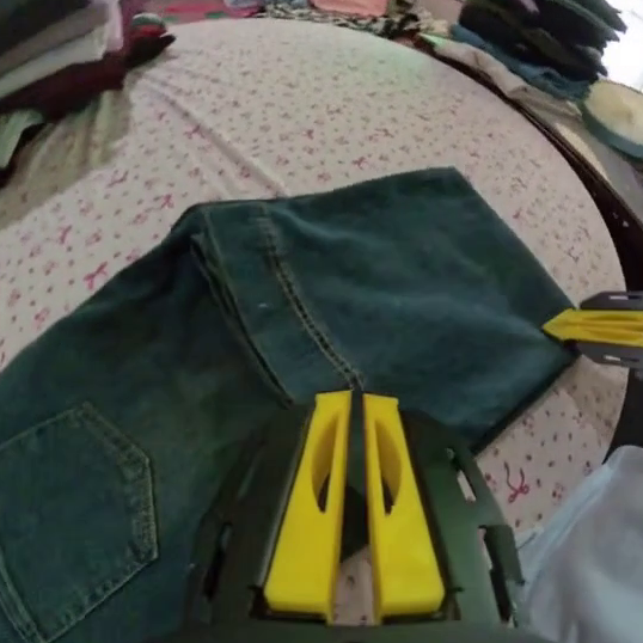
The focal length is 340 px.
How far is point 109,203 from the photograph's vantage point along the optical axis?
369 millimetres

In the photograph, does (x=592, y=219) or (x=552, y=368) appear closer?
(x=552, y=368)

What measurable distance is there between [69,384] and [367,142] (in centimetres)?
49.2

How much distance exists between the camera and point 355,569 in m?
0.20

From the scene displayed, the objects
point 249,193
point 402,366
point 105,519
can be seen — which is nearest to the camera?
point 105,519

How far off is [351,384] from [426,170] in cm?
31.4

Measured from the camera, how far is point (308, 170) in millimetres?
432

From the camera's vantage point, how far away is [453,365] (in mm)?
283

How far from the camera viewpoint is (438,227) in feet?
1.24

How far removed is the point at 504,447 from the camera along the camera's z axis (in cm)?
26.8

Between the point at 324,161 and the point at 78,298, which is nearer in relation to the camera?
the point at 78,298

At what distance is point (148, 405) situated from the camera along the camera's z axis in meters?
0.24

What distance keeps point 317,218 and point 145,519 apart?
314 millimetres

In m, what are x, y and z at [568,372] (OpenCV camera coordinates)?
(0.289, 0.046, 0.325)

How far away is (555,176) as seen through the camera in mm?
584

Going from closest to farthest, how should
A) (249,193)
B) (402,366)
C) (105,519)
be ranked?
(105,519)
(402,366)
(249,193)

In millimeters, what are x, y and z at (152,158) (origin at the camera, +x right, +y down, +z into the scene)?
(-233, -234, 420)

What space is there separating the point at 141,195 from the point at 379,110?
430mm

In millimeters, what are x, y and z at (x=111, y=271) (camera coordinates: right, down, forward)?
(-216, -61, 318)

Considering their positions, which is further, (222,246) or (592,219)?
(592,219)

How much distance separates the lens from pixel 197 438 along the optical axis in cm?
23.3

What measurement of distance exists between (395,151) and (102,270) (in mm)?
429

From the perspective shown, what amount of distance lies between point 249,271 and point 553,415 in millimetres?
336
